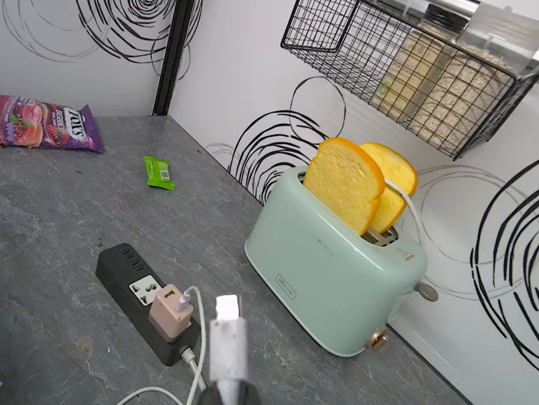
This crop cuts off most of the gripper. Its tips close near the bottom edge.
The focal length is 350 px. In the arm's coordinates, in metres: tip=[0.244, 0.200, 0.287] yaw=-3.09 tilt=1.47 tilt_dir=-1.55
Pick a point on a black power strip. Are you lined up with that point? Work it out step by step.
Black power strip: pixel (132, 283)
Spot straight below the gripper: (230, 403)
Error right in the picture: about -0.049 m
Error up in the picture: about 0.263 m
Picture right, in the arm's axes = (cos(yaw), sin(yaw)) = (cos(-3.09), sin(-3.09)) = (-0.999, -0.052)
Picture up, in the arm's axes = (-sin(yaw), cos(yaw)) = (0.052, -0.999)
Move = error right * picture right + error up * picture up = -0.049 * (-0.999, -0.052) + 0.263 * (0.052, -0.999) = (0.063, -0.260) m
Target = tip + move = (0.244, 0.200) + (0.063, -0.260) = (0.307, -0.060) m
Distance to move = sqrt(0.063^2 + (-0.260)^2) = 0.268 m
Lined up (within 0.02 m)? 0.268 >= 0.02, so no
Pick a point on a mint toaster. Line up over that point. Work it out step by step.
Mint toaster: pixel (339, 279)
Spot straight below the gripper: (230, 403)
Error right in the picture: about 0.198 m
Error up in the picture: about 0.272 m
Picture right, in the arm's axes = (cos(yaw), sin(yaw)) = (cos(-3.09), sin(-3.09)) = (-0.999, -0.052)
Picture up, in the arm's axes = (-sin(yaw), cos(yaw)) = (0.052, -0.999)
Move = error right * picture right + error up * picture up = 0.198 * (-0.999, -0.052) + 0.272 * (0.052, -0.999) = (-0.184, -0.282) m
Target = tip + move = (0.244, 0.200) + (-0.184, -0.282) = (0.060, -0.082) m
Distance to move = sqrt((-0.184)^2 + (-0.282)^2) = 0.337 m
Lined up before the move (within 0.02 m)? 0.337 >= 0.02, so no
